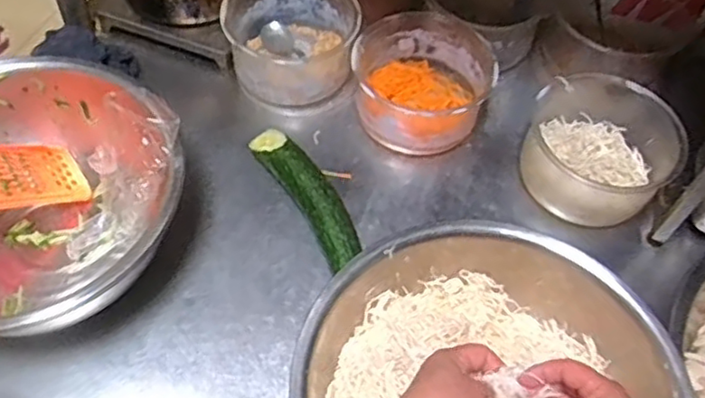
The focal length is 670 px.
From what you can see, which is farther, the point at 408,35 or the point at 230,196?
the point at 408,35

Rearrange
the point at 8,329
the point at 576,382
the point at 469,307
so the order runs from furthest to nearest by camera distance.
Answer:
1. the point at 469,307
2. the point at 8,329
3. the point at 576,382

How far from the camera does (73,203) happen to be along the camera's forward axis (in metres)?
0.779

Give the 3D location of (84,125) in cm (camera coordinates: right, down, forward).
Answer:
(-32.8, -9.0, 81.1)

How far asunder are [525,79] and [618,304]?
1.356 ft

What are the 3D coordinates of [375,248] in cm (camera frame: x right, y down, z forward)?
(2.2, 4.8, 64.9)

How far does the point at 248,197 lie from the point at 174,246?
0.107m

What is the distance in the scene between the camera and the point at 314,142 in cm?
87.6

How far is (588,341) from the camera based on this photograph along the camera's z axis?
66.7 centimetres

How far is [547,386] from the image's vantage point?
53.4cm

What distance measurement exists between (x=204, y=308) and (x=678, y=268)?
1.861 feet

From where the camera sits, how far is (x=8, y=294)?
0.720 meters

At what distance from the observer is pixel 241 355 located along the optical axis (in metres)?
0.695

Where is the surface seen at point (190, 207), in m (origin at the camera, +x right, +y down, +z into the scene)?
(-0.191, 0.010, 0.778)

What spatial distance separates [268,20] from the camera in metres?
0.955

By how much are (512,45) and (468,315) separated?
0.411m

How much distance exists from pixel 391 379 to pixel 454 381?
128 millimetres

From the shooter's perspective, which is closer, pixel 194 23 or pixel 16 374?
pixel 16 374

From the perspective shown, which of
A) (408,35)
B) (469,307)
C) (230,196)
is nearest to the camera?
(469,307)

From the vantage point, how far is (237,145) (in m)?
0.841

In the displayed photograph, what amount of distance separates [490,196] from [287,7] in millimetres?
396

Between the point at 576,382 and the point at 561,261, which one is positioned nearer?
the point at 576,382

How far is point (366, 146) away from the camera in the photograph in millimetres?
876
